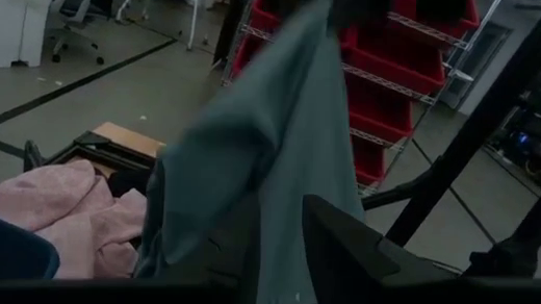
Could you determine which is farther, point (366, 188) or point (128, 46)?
point (128, 46)

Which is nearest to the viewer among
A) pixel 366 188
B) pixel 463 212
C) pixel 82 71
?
pixel 366 188

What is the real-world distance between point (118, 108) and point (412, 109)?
2167 millimetres

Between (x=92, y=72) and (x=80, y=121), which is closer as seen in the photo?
(x=80, y=121)

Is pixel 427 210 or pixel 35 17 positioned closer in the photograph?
pixel 427 210

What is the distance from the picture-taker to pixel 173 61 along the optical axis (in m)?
4.167

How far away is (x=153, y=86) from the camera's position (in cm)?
324.8

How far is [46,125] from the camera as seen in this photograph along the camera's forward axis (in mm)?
2064

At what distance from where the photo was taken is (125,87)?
3005 millimetres

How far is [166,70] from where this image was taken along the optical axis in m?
3.814

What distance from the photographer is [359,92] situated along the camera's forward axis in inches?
89.77

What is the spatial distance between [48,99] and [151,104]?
802 mm

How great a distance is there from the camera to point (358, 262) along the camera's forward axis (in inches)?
2.58

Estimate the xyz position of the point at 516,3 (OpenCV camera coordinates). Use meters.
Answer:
(3.202, -1.936, 4.534)

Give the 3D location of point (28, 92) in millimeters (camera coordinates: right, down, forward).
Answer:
(-1752, -434, 2320)

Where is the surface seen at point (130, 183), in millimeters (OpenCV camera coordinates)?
(-271, 61, 635)

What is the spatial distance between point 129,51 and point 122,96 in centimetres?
133.3

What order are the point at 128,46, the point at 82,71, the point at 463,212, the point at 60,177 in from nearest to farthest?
the point at 60,177, the point at 82,71, the point at 463,212, the point at 128,46

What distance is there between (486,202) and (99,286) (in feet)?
15.376

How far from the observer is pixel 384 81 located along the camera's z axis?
2.096 meters

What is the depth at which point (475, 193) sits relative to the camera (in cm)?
412.0

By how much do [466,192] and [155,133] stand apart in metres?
3.557

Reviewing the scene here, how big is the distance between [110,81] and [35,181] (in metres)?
2.783
